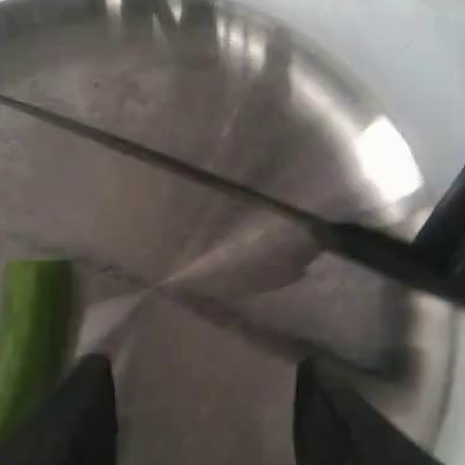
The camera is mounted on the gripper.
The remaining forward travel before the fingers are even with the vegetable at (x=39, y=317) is 9.1 centimeters.
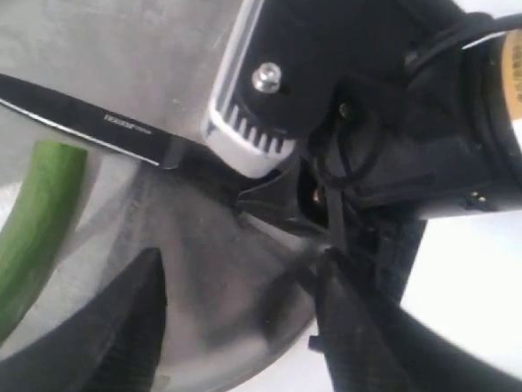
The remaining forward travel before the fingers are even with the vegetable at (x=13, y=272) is 6.0 centimeters.
